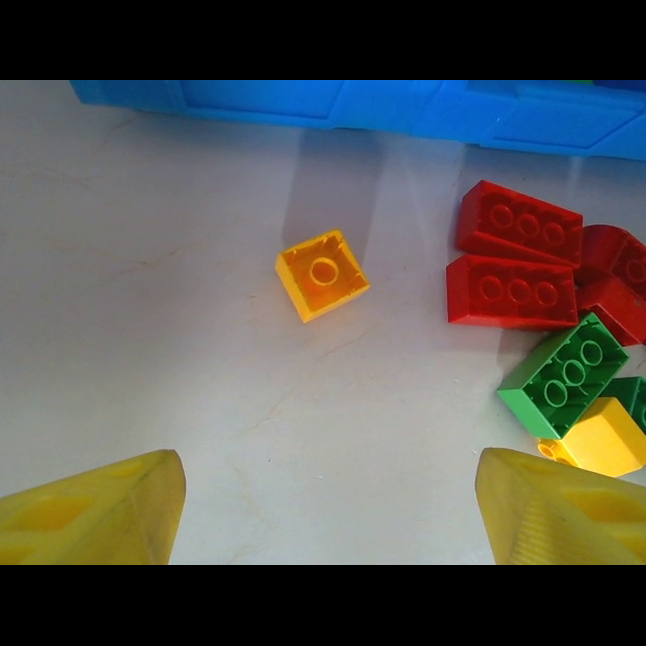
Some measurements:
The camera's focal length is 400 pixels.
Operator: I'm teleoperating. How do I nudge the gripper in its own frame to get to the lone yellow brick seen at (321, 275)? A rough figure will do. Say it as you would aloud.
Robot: left zero centimetres; up one centimetre; forward ten centimetres
